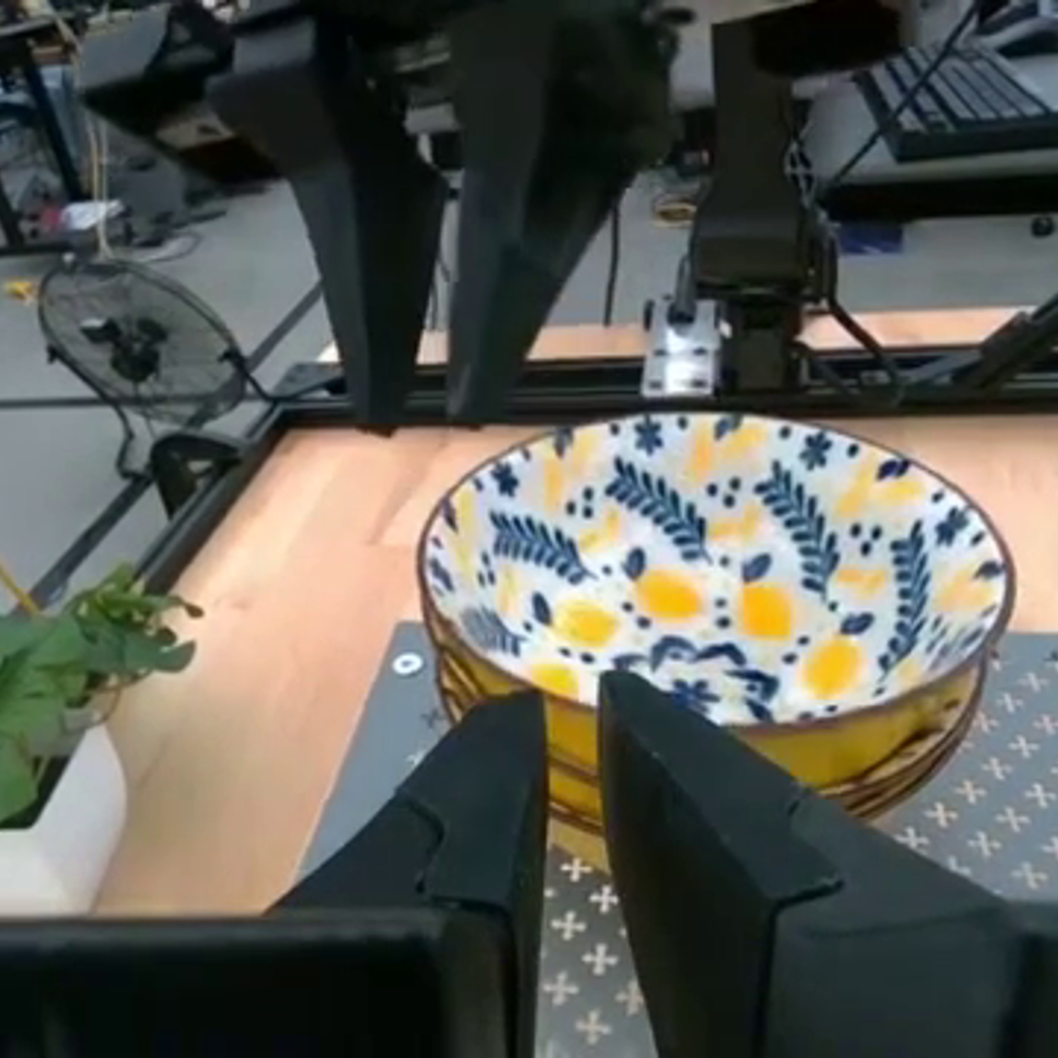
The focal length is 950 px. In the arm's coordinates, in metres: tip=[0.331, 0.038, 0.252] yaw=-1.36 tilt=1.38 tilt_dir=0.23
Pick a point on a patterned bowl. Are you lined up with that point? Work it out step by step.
Patterned bowl: pixel (739, 556)
Spot straight below the gripper: below the picture
Gap right in the picture ~ 0.051 m
Gap up in the picture ~ 0.124 m
Picture right, in the arm's axes = (cos(yaw), sin(yaw)) = (cos(-1.36), sin(-1.36)) = (0.209, -0.978)
Picture up, in the arm's axes = (-sin(yaw), cos(yaw)) = (0.978, 0.209)
Move = gap right * picture right + gap up * picture up = 0.051 * (0.209, -0.978) + 0.124 * (0.978, 0.209) = (0.132, -0.024) m
Target = tip + move = (0.331, 0.038) + (0.132, -0.024) = (0.463, 0.014) m
Length of the move = sqrt(0.132**2 + (-0.024)**2) = 0.134 m
Lined up (within 0.02 m)? 0.134 >= 0.02, so no
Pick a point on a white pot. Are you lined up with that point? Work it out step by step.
White pot: pixel (1, 871)
Spot straight below the gripper: below the picture
Gap right in the picture ~ -0.224 m
Gap up in the picture ~ 0.169 m
Picture right, in the arm's axes = (cos(yaw), sin(yaw)) = (cos(-1.36), sin(-1.36)) = (0.209, -0.978)
Picture up, in the arm's axes = (-sin(yaw), cos(yaw)) = (0.978, 0.209)
Move = gap right * picture right + gap up * picture up = -0.224 * (0.209, -0.978) + 0.169 * (0.978, 0.209) = (0.118, 0.254) m
Target = tip + move = (0.331, 0.038) + (0.118, 0.254) = (0.449, 0.292) m
Length of the move = sqrt(0.118**2 + 0.254**2) = 0.280 m
Lined up (within 0.02 m)? 0.280 >= 0.02, so no
